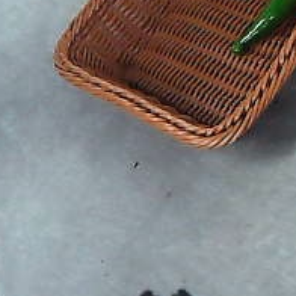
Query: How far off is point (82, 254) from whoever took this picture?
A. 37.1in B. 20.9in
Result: B. 20.9in
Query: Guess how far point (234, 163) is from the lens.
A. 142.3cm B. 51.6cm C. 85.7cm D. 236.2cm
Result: B. 51.6cm
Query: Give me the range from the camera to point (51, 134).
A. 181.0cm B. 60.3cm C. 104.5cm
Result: B. 60.3cm
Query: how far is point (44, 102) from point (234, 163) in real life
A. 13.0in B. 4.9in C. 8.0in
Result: C. 8.0in
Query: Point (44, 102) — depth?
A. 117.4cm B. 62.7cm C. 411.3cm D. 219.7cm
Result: B. 62.7cm
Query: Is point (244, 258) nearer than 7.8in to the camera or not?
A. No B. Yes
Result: A. No
